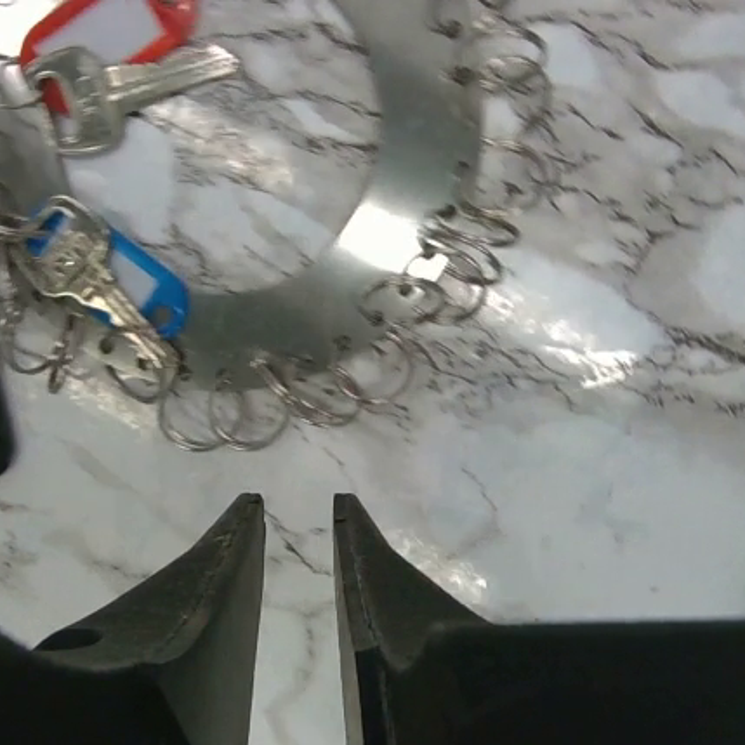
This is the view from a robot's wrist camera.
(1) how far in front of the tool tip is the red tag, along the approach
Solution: 4 inches from the fingertips.
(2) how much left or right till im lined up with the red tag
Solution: Should be 2 inches to the left.
